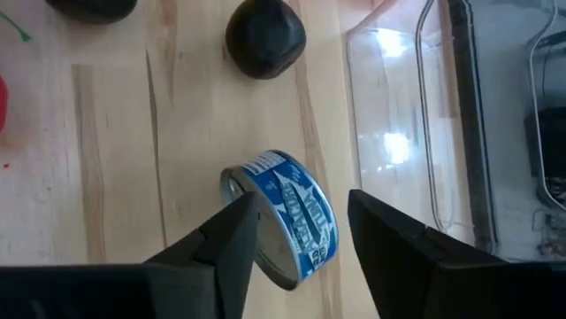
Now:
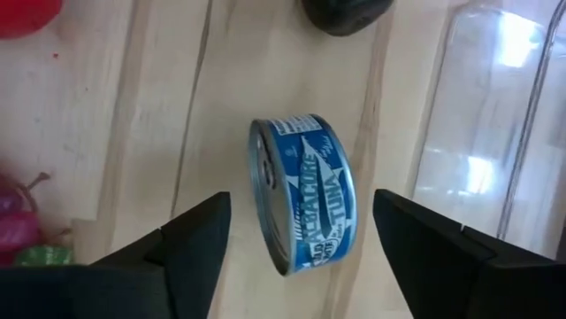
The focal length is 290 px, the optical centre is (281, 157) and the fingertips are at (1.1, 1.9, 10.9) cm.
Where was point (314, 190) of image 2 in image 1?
[299, 210]
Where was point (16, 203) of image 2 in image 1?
out of view
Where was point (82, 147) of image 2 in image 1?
[58, 247]
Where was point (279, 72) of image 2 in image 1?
[227, 120]
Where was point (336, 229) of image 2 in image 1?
[323, 233]
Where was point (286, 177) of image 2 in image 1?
[275, 207]
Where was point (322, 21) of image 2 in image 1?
[256, 72]
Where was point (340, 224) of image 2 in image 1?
[325, 229]
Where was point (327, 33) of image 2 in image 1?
[260, 79]
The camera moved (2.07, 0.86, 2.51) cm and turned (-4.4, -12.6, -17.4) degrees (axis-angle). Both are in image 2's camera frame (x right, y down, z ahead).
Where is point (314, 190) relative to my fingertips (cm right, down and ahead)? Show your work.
In image 1: (299, 210)
Lens distortion: small
With the camera's turn undone = (299, 210) rotated by (4.4, 12.6, 17.4) degrees = (349, 202)
Disparity in x = 349 - 314 = 35 px
Pixels from centre = 349 - 281 = 68 px
Depth = (focal length * move right - pixels from centre * move ahead) / disparity = (290 * 2.07 - 68 * 2.51) / 35 = (600.3 - 170.68) / 35 = 429.62 / 35 = 12.3 cm
Right of the camera = (x - centre x) * depth / focal length = (314 - 281) * 12.3 / 290 = 1.4 cm
Down from the camera = (y - centre y) * depth / focal length = (190 - 157) * 12.3 / 290 = 1.4 cm
From the fingertips = (right, down, depth) - fingertips = (1.4, 1.4, 12.3) - (1.1, 1.9, 10.9) = (0.3, -0.5, 1.4) cm
Would closing now pinch that exact spot? maybe
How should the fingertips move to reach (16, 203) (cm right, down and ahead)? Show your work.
In image 1: out of view, so can't triangulate
Depth by eye ~ 15.8 cm
Right of the camera ~ -14.7 cm
Down from the camera ~ 2.5 cm
From the fingertips = (right, down, depth) - fingertips = (-14.7, 2.5, 15.8) - (1.1, 1.9, 10.9) = (-15.8, 0.6, 4.9) cm
Would closing now pinch that exact spot? no
